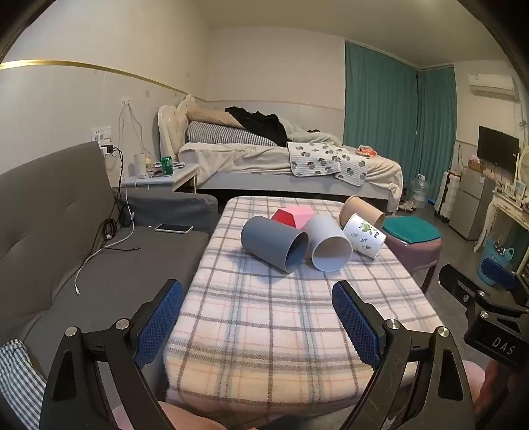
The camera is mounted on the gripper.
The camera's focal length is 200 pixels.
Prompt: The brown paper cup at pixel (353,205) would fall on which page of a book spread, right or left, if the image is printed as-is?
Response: right

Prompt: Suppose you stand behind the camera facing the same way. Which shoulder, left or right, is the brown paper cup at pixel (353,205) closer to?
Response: right

